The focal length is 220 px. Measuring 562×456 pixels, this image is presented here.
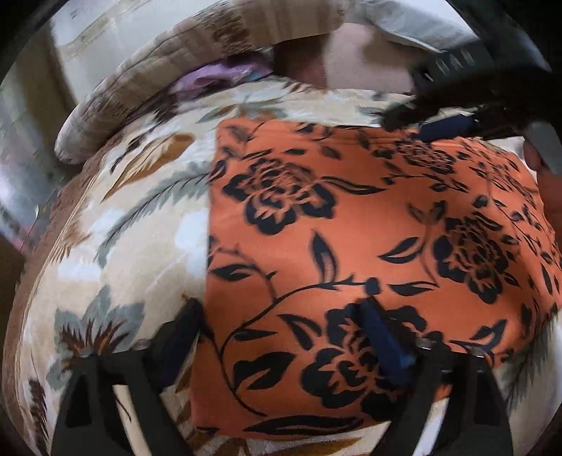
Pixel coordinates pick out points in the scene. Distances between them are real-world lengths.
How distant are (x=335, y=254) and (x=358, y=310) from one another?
0.036 m

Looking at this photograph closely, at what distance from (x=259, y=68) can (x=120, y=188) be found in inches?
14.24

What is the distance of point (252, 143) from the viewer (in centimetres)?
18.5

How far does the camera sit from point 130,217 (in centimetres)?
20.2

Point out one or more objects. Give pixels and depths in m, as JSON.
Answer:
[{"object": "cream floral bedspread", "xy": [141, 228], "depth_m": 0.187}]

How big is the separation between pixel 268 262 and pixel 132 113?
506 millimetres

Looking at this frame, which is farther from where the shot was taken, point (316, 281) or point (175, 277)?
point (175, 277)

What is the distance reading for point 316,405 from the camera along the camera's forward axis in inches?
2.80

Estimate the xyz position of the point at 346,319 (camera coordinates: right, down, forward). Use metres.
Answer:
(0.034, 0.041, 0.102)

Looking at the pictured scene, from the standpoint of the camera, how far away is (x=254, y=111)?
1.049 feet

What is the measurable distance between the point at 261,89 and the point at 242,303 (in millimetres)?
424

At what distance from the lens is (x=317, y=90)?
0.359 meters

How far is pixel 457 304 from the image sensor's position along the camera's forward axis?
0.089m

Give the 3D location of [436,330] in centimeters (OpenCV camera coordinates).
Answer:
(8.2, 4.7, 8.4)

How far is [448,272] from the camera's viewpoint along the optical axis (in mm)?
103

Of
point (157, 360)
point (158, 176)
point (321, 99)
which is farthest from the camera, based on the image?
point (321, 99)

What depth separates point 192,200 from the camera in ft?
0.648

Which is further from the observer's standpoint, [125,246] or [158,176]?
[158,176]
